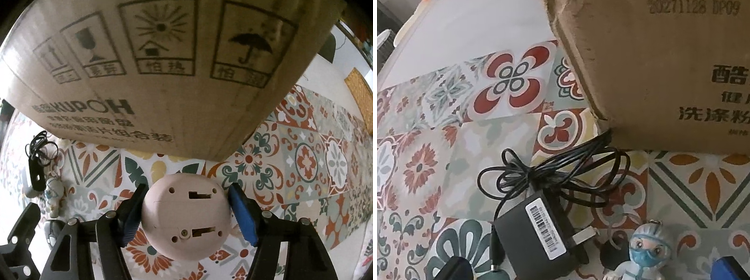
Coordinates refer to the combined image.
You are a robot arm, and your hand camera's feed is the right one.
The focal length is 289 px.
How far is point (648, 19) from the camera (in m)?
0.094
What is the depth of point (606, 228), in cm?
19.3
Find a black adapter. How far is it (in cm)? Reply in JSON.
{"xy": [539, 242], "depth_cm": 16.9}
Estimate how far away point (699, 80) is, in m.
0.121
